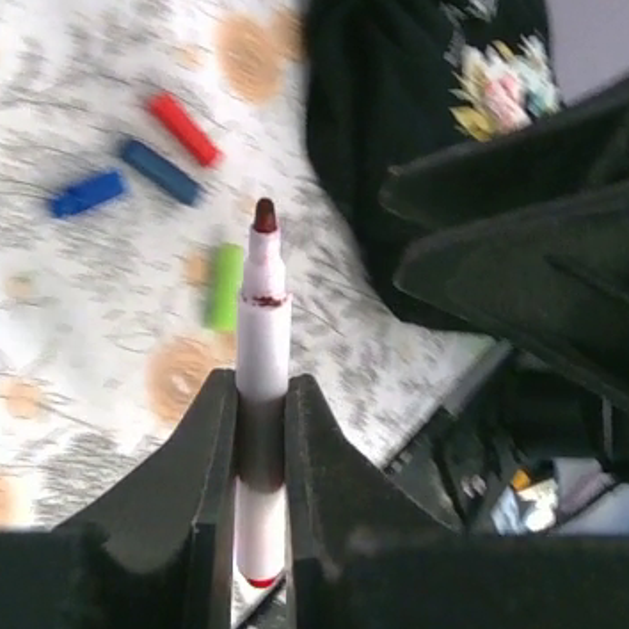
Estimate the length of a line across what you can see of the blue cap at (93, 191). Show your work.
Actual size: about 3.3 cm
Opposite edges: (50, 210), (123, 178)
Size in the image = sqrt((123 - 50)^2 + (210 - 178)^2) = 80 px
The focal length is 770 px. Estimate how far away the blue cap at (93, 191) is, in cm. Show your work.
Depth = focal length * actual size / size in the image = 770 * 3.3 / 80 = 31.8 cm
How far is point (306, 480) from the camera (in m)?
0.090
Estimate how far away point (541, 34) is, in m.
0.591
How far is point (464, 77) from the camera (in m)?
0.517
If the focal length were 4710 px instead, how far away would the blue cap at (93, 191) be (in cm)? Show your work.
Depth = focal length * actual size / size in the image = 4710 * 3.3 / 80 = 194.3 cm
